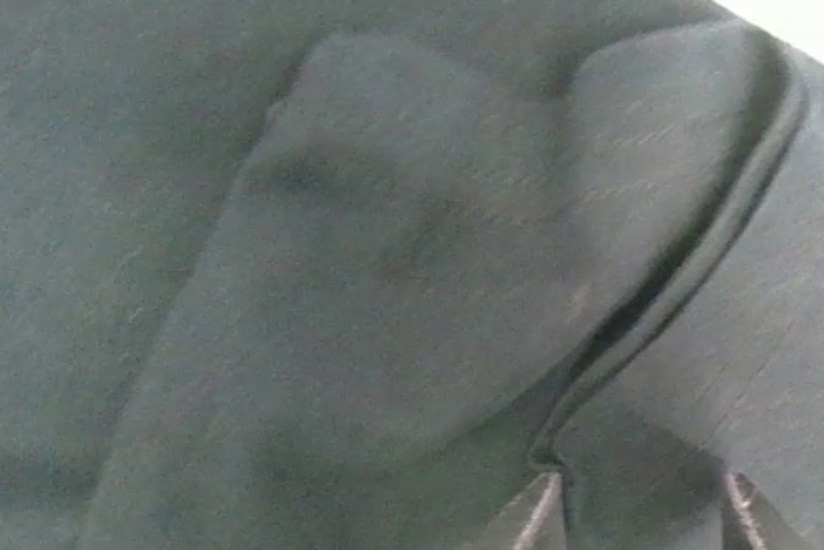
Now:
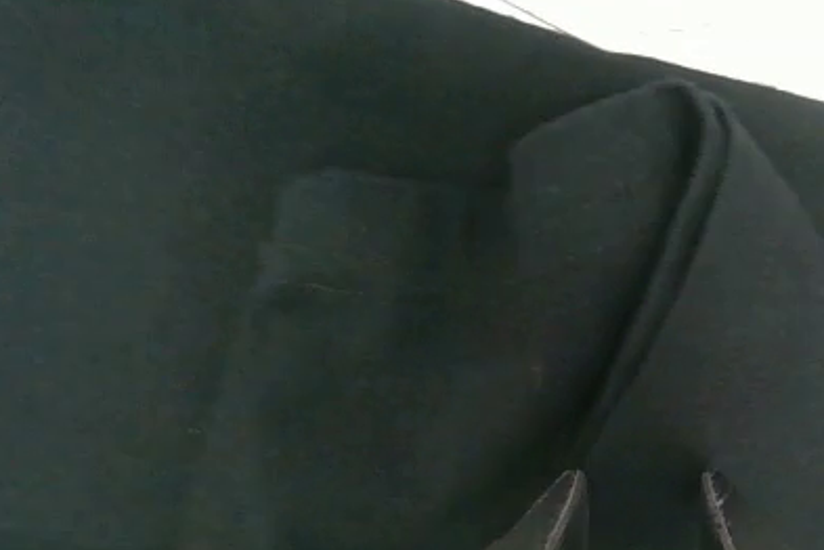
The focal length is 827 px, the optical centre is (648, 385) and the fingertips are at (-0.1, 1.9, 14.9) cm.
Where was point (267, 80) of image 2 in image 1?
out of view
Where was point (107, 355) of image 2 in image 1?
[40, 206]
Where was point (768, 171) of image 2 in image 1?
out of view
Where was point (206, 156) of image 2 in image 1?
out of view
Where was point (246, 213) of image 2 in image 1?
[252, 63]
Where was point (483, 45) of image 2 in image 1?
out of view
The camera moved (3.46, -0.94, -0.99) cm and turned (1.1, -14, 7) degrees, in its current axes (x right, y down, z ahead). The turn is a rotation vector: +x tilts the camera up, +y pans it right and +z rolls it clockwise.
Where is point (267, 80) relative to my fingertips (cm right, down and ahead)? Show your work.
Same point in image 1: out of view, so can't triangulate
Depth ≈ 13.2 cm
Right of the camera = (x − centre x) × depth / focal length = (267 − 648) × 13.2 / 827 = -6.1 cm
Down from the camera = (y − centre y) × depth / focal length = (80 − 385) × 13.2 / 827 = -4.9 cm
From the fingertips = (right, down, depth) − fingertips = (-6.1, -4.9, 13.2) − (-0.1, 1.9, 14.9) = (-6.0, -6.8, -1.7) cm
Between the fingers? no
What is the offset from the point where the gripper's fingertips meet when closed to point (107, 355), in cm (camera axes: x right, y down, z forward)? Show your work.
Same point in image 1: (40, 206)
Lens distortion: small
Corrected for the turn = (40, 206) rotated by (-1.1, 14, -7) degrees = (296, 299)
Disparity in x = 296 − 107 = 189 px
Pixels from centre = 296 − 648 = -352 px
Depth = (focal length × move right − pixels from centre × move ahead) / disparity = (827 × 3.46 − (-352) × (-0.99)) / 189 = (2861.42 − 348.48) / 189 = 2512.94 / 189 = 13.3 cm
Right of the camera = (x − centre x) × depth / focal length = (107 − 648) × 13.3 / 827 = -8.7 cm
Down from the camera = (y − centre y) × depth / focal length = (355 − 385) × 13.3 / 827 = -0.5 cm
From the fingertips = (right, down, depth) − fingertips = (-8.7, -0.5, 13.3) − (-0.1, 1.9, 14.9) = (-8.6, -2.4, -1.6) cm
Between the fingers? no
